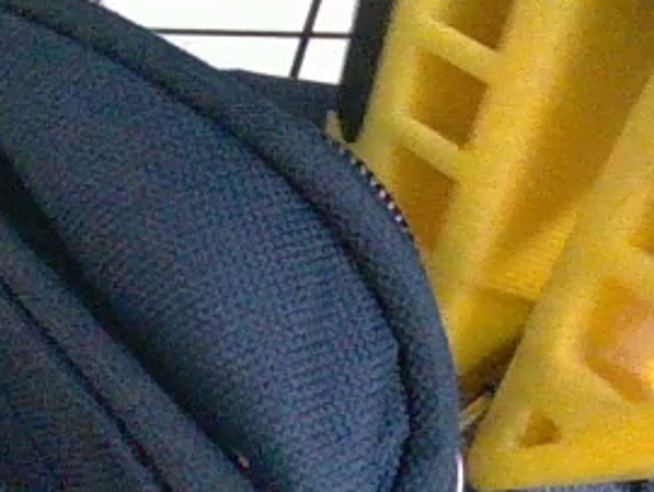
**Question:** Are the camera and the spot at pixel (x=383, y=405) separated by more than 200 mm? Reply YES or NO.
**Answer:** NO

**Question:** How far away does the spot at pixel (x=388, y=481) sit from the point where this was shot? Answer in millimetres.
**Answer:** 96 mm

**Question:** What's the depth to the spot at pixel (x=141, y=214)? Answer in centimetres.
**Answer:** 9.6 cm

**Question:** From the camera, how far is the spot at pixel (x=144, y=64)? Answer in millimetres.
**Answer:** 103 mm

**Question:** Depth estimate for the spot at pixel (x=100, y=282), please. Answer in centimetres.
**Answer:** 9.7 cm

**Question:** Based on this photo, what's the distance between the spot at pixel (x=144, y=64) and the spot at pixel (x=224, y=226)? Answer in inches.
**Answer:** 0.9 in

